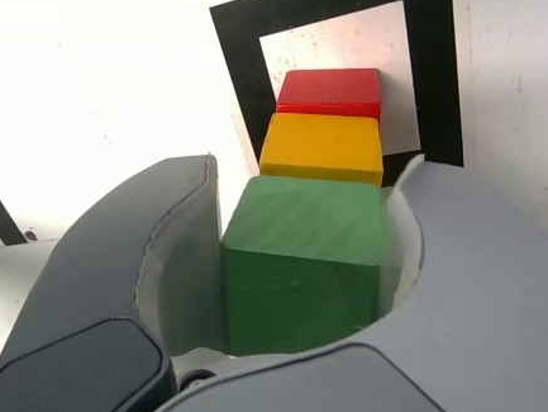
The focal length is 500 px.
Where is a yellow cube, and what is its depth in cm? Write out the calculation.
Location: (325, 147)
Endpoints: (264, 141), (381, 152)
Apparent size = sqrt((381 - 264)^2 + (152 - 141)^2) = 118 px
Real size: about 4.0 cm
Distance = focal length * real size / apparent size = 500 * 4.0 / 118 = 16.9 cm
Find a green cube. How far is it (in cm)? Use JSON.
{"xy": [303, 240], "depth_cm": 12.3}
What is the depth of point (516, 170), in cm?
22.9
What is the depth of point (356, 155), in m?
0.165
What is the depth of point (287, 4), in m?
0.210
